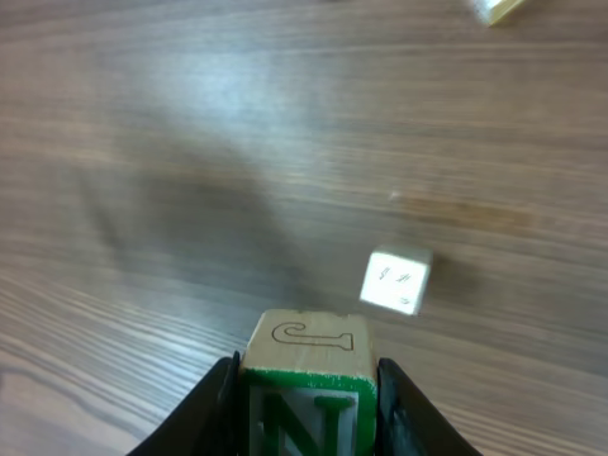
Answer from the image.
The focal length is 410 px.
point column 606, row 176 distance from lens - 238mm
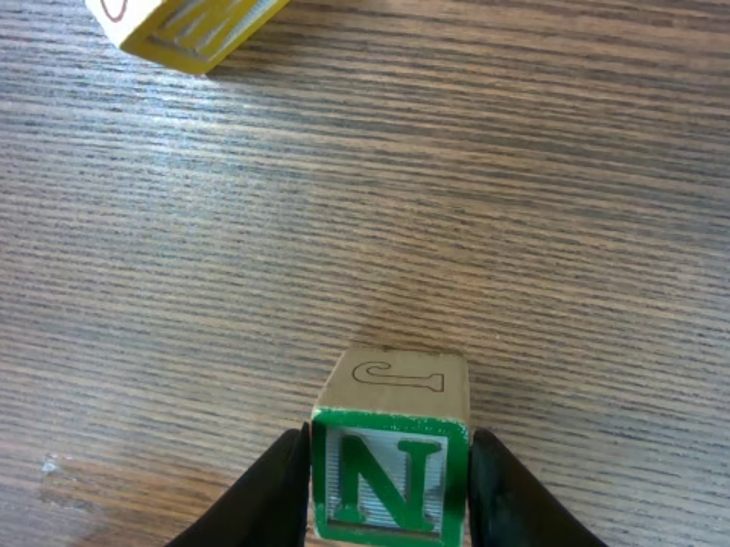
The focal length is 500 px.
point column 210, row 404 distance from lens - 133mm
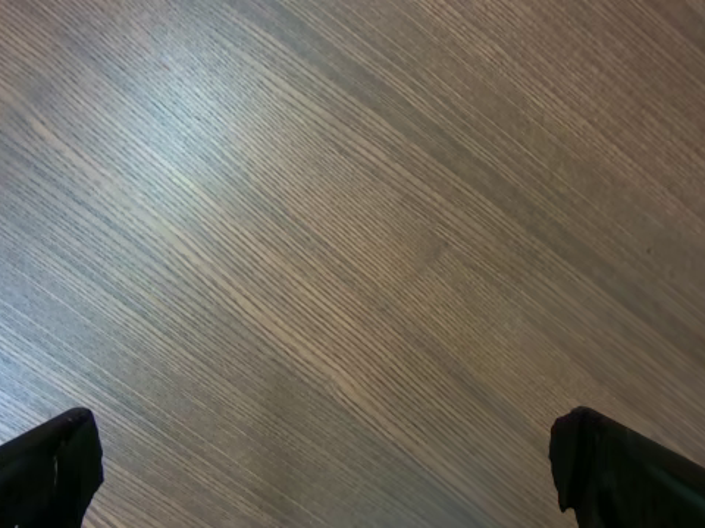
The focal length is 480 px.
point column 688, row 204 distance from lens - 273mm
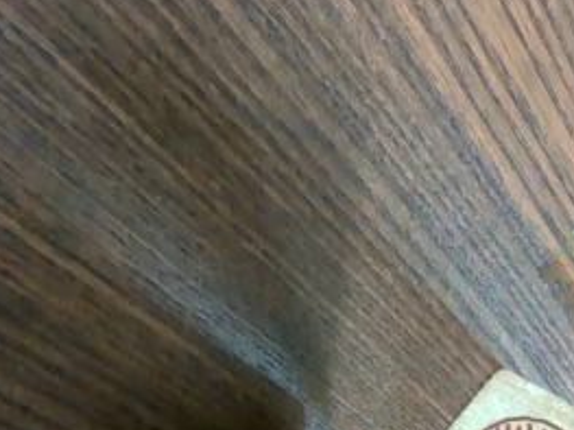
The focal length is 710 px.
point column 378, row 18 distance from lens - 89mm
